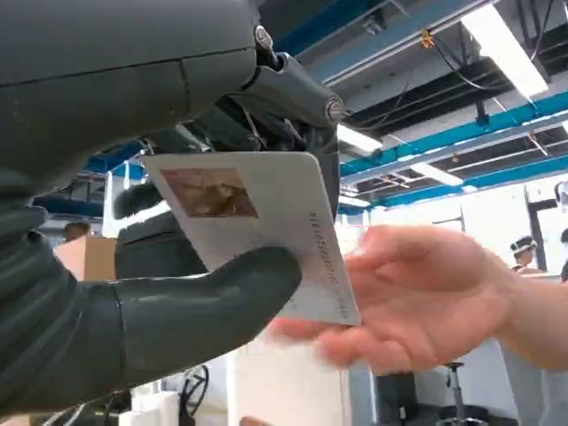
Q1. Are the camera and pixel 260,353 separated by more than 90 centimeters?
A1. no

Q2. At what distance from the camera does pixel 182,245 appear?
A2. 61.5 centimeters

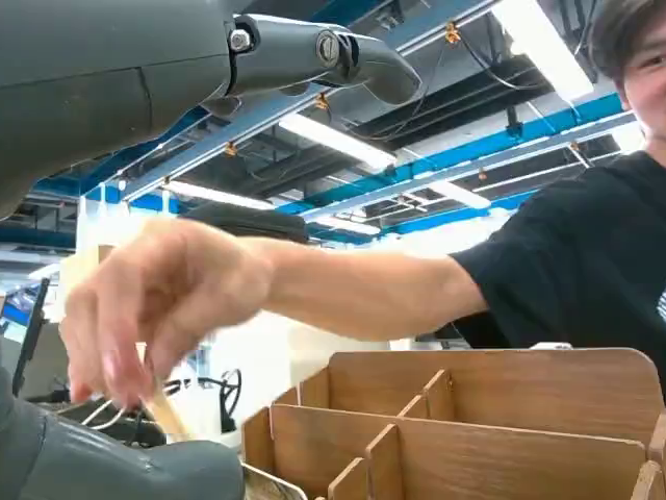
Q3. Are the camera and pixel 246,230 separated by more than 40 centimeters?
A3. yes

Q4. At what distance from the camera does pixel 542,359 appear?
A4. 21.9 centimeters

